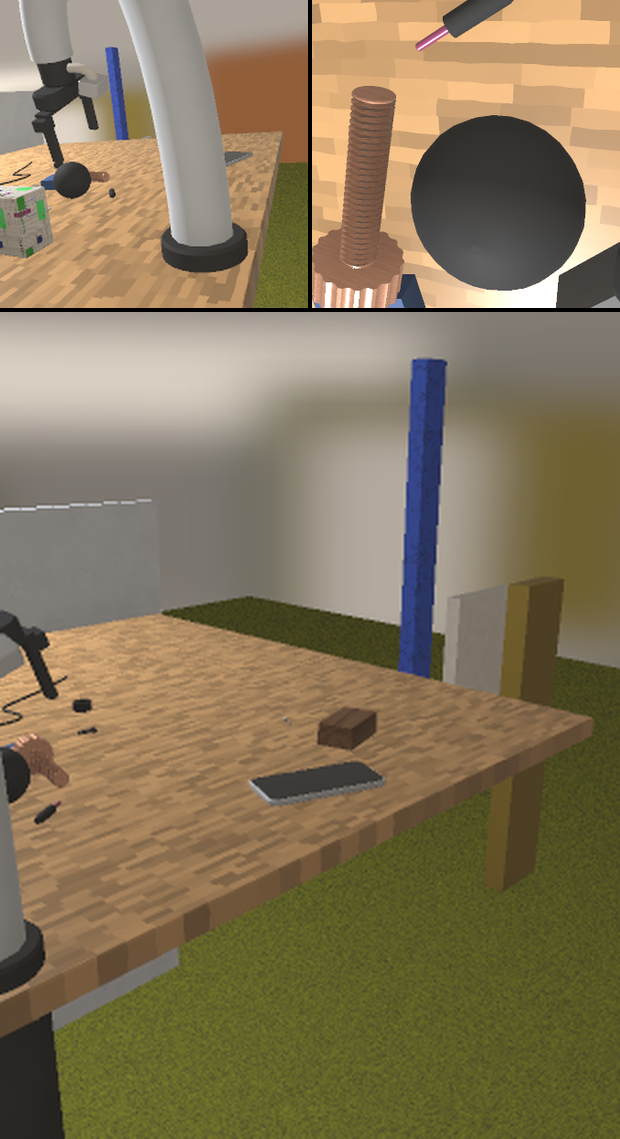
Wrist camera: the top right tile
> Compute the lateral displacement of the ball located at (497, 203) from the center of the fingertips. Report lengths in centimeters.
It's 2.7 cm to the right.
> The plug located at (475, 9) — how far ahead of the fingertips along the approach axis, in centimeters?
Close to 7.6 cm.
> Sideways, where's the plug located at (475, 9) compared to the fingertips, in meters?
Roughly 0.025 m to the right for the plug located at (475, 9).
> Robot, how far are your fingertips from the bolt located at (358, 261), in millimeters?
109 mm, roughly.
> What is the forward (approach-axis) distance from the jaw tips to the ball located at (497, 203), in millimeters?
About 28 mm, forward only.
